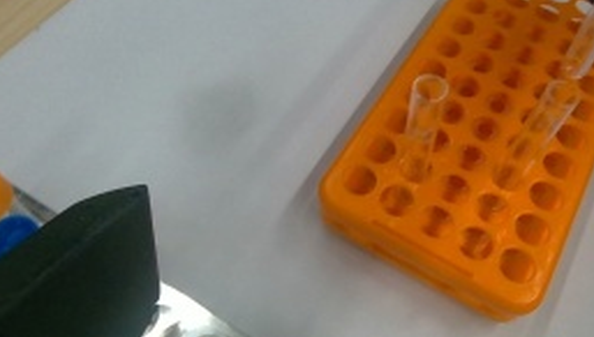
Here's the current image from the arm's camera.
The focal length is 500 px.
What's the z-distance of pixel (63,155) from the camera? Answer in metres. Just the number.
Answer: 0.335
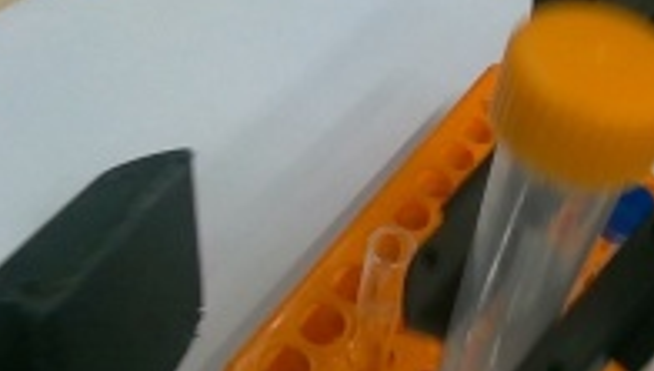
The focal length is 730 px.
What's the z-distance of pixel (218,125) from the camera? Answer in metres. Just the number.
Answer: 0.399
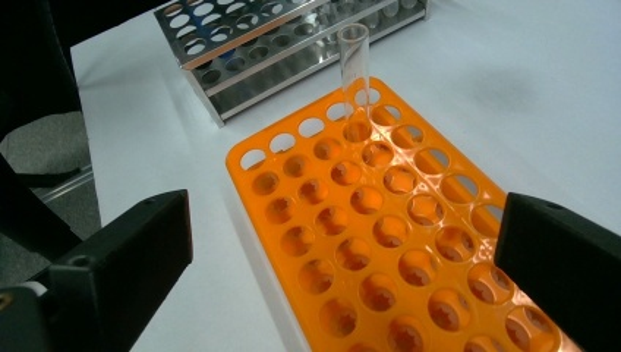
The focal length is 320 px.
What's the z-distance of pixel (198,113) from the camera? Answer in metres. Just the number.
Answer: 0.320
